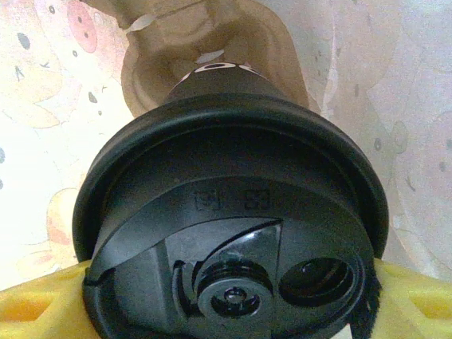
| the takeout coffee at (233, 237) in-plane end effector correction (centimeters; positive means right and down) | [0, -3] |
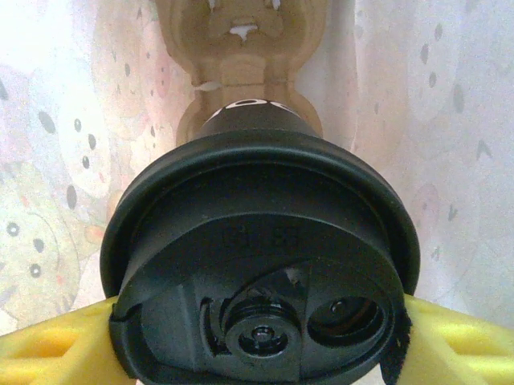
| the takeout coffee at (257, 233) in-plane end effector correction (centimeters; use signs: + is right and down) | [0, -4] |
